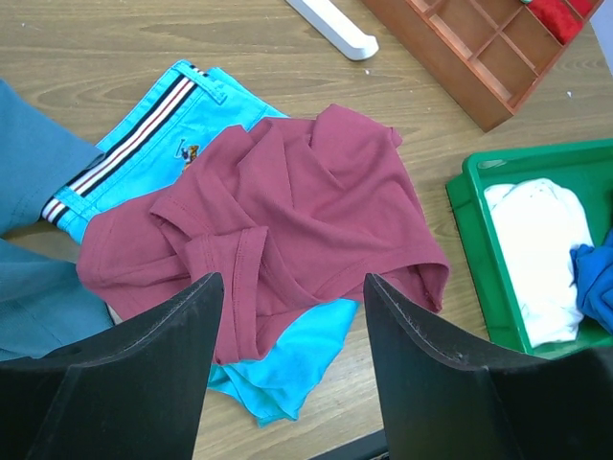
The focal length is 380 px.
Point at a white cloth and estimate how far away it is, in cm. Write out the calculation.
Location: (539, 219)
Edges: (528, 181), (575, 338)
Size in the image = sqrt((575 - 528)^2 + (338 - 181)^2) = 164 px
Real size ≈ 20.5 cm
Depth = focal length * real size / size in the image = 380 * 20.5 / 164 = 47.5 cm
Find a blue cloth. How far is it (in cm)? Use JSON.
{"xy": [592, 263], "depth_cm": 47.4}
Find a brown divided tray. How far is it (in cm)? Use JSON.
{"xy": [488, 50], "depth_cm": 52.8}
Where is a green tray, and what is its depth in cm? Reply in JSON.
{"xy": [579, 167], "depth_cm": 55.8}
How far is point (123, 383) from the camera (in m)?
0.070
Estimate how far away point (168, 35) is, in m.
0.409
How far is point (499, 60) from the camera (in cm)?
52.8
